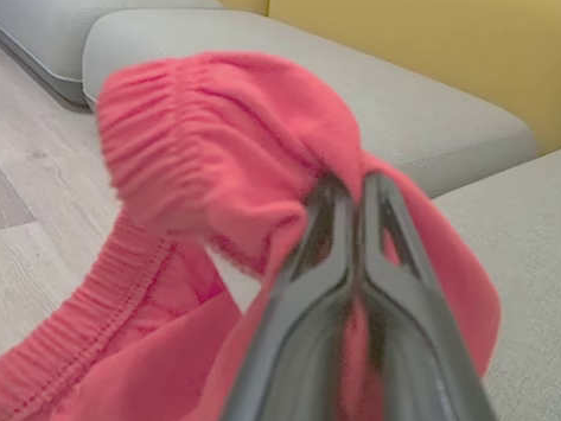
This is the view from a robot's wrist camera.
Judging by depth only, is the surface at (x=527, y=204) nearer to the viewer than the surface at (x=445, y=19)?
Yes.
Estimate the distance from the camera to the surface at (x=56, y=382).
149 mm.
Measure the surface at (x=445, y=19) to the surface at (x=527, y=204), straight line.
750 mm.
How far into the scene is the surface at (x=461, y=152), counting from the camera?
991 mm.
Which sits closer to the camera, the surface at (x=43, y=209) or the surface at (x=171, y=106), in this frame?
The surface at (x=171, y=106).
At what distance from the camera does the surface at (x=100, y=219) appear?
1322 mm.
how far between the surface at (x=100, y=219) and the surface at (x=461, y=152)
779 mm.
